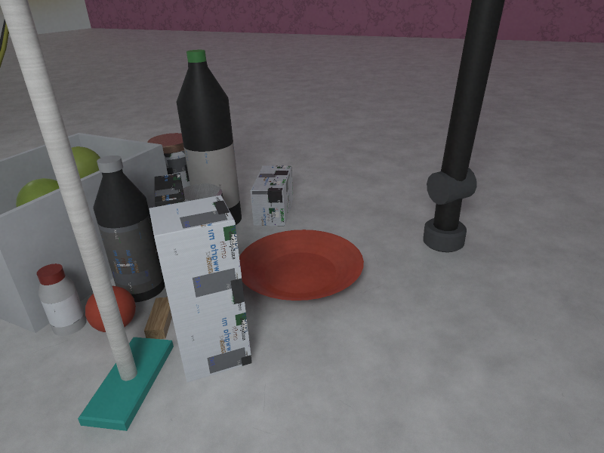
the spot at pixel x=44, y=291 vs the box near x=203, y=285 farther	The spot at pixel x=44, y=291
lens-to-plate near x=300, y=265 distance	719 millimetres
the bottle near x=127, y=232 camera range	602 millimetres
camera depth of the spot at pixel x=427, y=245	757 millimetres
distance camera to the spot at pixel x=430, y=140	1256 millimetres
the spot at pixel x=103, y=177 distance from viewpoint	586 millimetres
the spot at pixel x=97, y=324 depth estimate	572 millimetres
